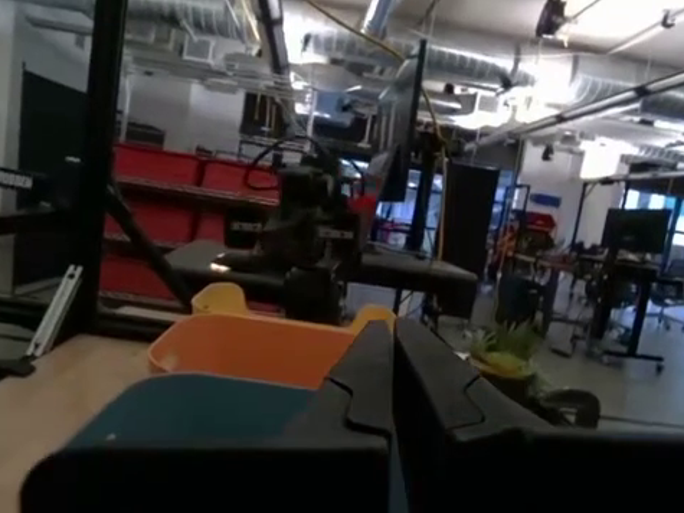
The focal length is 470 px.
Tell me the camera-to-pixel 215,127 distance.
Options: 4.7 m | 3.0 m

4.7 m

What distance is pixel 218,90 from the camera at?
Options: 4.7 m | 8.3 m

4.7 m

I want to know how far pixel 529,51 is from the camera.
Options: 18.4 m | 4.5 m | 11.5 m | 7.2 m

4.5 m

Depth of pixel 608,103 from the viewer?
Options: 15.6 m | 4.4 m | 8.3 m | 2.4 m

4.4 m

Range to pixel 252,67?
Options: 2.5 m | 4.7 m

4.7 m

